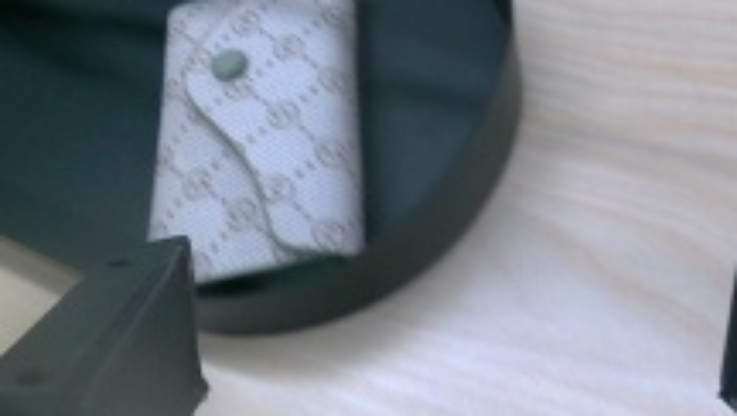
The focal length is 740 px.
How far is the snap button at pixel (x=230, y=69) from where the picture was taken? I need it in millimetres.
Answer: Roughly 218 millimetres.
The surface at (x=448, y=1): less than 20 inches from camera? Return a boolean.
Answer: True
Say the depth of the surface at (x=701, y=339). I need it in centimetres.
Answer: Roughly 17.2 centimetres.
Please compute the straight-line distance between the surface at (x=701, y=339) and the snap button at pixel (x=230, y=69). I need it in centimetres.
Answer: Roughly 14.6 centimetres.
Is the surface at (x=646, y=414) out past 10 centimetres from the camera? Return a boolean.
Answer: True
